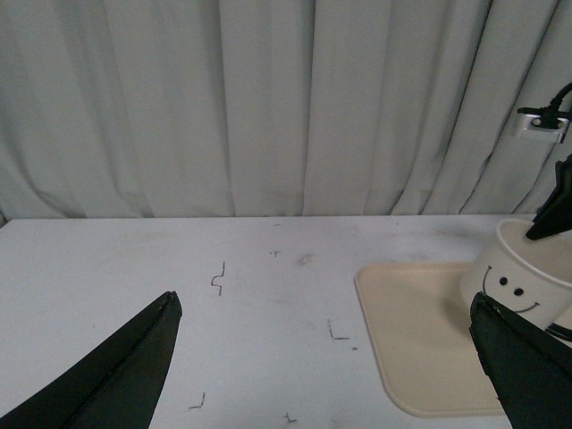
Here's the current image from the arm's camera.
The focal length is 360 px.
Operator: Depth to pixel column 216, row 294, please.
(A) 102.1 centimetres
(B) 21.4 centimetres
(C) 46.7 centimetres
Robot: (C) 46.7 centimetres
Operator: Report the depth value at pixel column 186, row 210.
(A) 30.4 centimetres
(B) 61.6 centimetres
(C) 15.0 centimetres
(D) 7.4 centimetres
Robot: (B) 61.6 centimetres
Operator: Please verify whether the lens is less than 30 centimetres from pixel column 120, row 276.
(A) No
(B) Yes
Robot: (A) No
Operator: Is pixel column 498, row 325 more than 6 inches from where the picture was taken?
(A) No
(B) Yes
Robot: (A) No
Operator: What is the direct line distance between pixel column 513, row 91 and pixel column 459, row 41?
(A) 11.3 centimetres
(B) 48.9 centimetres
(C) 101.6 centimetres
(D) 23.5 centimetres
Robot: (A) 11.3 centimetres
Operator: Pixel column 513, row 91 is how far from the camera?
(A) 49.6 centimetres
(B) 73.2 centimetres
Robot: (A) 49.6 centimetres
